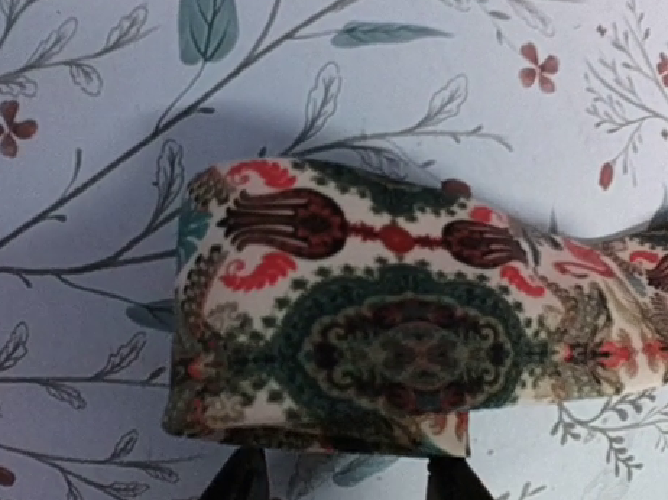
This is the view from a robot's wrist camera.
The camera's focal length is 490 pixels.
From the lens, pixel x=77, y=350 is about 94 mm away.
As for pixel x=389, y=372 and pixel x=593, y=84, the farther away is pixel x=593, y=84.
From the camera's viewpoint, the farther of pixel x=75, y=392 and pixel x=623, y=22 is pixel x=623, y=22.
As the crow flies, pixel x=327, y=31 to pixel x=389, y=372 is 73 mm.
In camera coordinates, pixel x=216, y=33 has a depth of 97 mm.
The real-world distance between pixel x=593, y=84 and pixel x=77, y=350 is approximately 147 mm.
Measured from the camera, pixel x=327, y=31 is 102 mm away.
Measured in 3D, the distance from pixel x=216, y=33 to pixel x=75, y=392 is 83 mm.
